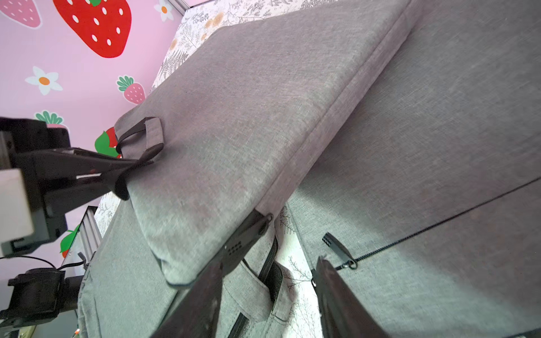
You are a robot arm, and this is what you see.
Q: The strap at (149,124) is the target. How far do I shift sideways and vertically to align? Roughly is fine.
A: 128 mm left and 34 mm up
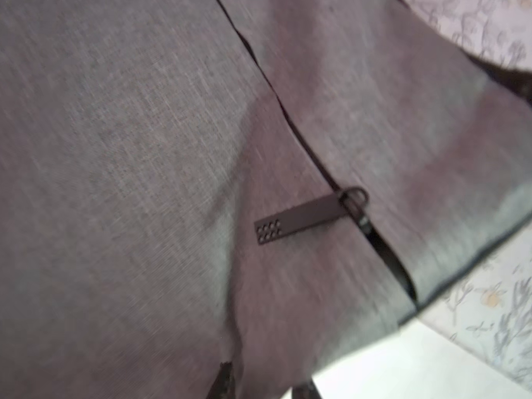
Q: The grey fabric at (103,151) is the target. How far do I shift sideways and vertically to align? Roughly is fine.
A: 70 mm left and 63 mm up
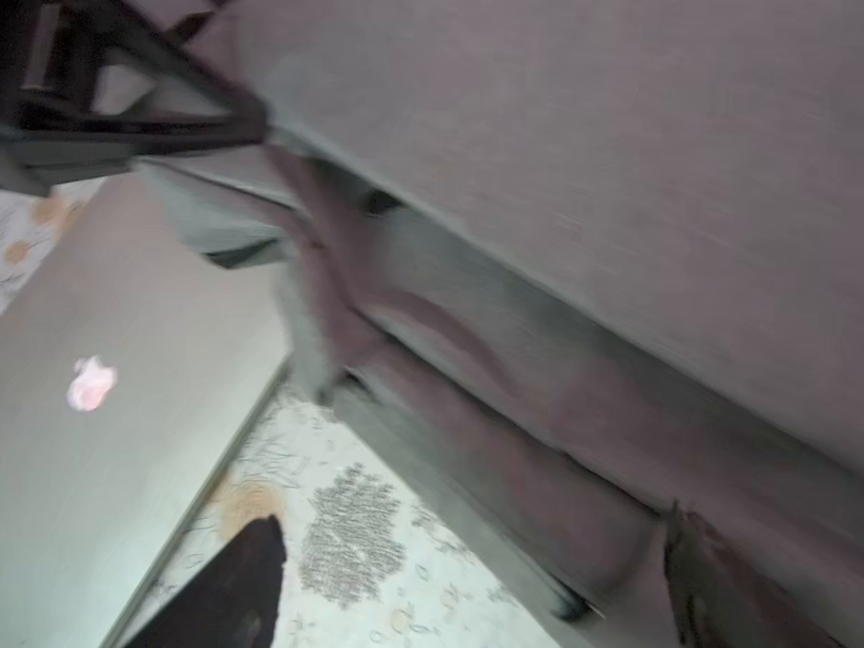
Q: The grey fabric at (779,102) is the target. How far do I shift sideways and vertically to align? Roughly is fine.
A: 109 mm right and 65 mm up
